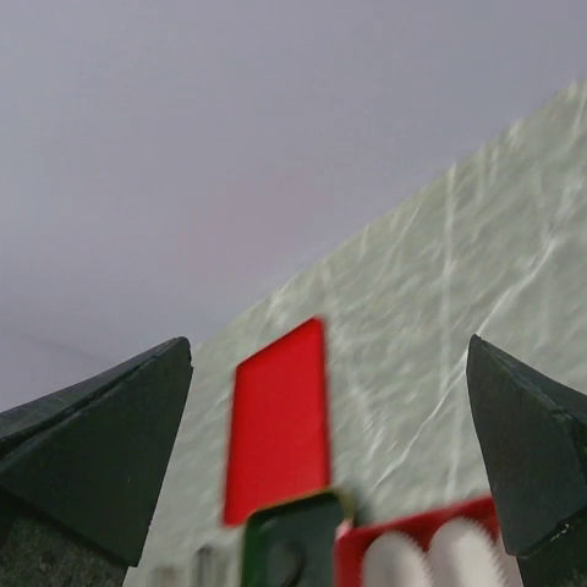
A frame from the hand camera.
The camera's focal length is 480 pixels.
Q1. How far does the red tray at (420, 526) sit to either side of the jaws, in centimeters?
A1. right 7.0

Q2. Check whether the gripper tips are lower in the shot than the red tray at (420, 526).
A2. no

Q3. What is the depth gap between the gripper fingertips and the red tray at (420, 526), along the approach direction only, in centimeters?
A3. 2.5

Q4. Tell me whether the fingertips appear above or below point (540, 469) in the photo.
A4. above

